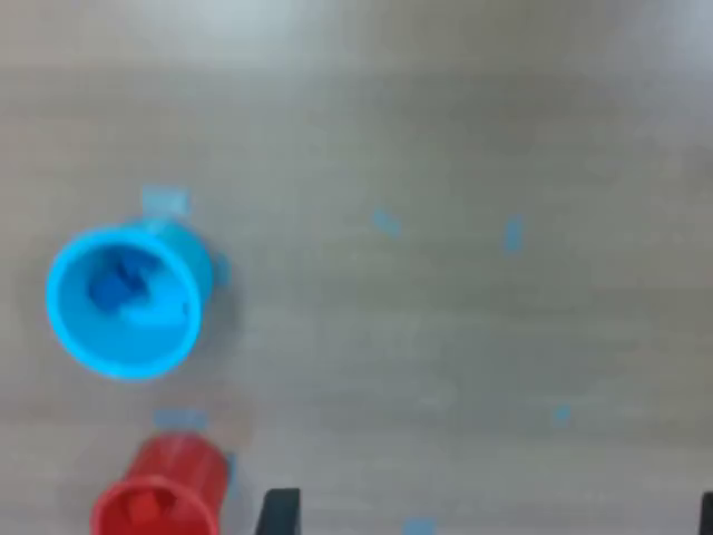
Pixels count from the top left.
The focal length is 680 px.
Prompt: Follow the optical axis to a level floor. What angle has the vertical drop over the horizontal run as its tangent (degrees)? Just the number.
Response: 70

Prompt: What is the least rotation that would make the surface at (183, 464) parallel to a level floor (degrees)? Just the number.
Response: 83

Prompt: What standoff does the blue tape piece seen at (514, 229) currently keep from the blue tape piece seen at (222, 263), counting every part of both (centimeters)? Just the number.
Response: 20.4

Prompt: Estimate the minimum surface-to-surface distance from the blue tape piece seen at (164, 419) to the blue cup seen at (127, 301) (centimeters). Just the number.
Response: 7.2

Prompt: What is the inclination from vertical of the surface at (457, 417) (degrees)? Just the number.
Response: 90

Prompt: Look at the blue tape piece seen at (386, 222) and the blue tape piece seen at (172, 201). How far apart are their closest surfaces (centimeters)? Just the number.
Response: 13.3

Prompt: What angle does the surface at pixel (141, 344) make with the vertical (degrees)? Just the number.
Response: 1

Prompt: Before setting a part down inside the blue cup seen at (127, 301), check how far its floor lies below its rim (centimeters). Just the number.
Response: 6.8

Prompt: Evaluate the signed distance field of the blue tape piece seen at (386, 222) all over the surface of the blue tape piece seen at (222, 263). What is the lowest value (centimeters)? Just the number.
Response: 11.2

